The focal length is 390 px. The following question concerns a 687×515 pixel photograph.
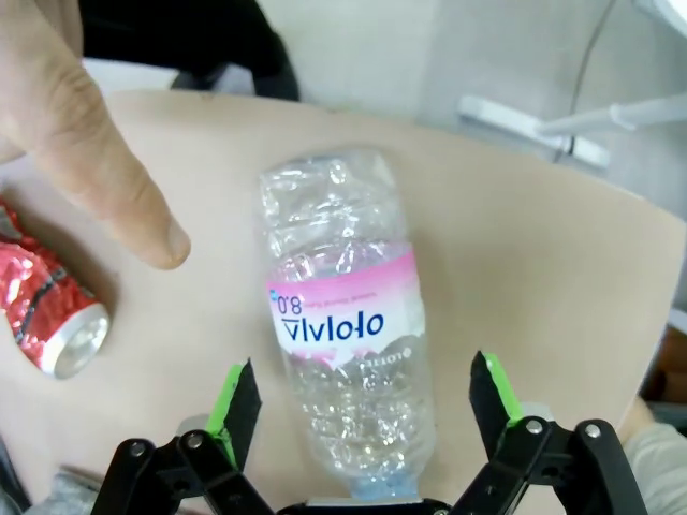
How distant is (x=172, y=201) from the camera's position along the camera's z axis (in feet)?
0.566

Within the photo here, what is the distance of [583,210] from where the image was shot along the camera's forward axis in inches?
6.33

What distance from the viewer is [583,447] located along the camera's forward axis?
0.080 m

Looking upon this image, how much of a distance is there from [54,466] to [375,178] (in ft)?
1.074

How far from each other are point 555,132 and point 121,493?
1078mm

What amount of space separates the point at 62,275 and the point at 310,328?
0.438 ft

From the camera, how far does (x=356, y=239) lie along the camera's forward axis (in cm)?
11.9

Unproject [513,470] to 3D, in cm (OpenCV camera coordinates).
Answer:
(4.1, 4.9, 7.8)

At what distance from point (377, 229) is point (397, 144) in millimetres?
59

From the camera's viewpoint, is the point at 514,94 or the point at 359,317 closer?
the point at 359,317

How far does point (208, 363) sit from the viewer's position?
0.189m

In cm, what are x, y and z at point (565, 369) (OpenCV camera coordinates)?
(11.7, 5.4, 17.8)

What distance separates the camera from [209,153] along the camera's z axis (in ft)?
0.547

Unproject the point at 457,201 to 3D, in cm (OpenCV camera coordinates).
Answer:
(5.1, -2.8, 16.5)

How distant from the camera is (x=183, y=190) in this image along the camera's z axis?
17.1 cm

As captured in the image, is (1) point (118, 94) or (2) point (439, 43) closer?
(1) point (118, 94)

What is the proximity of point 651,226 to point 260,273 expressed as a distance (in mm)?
201

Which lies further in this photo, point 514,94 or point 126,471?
point 514,94

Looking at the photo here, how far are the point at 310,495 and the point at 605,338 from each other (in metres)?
0.189

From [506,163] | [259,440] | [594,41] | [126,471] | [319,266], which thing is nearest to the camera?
[126,471]

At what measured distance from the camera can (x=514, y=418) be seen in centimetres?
9.7

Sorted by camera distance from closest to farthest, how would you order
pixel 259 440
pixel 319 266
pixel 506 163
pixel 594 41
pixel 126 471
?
pixel 126 471
pixel 319 266
pixel 506 163
pixel 259 440
pixel 594 41

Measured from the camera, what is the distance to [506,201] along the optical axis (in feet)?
0.535
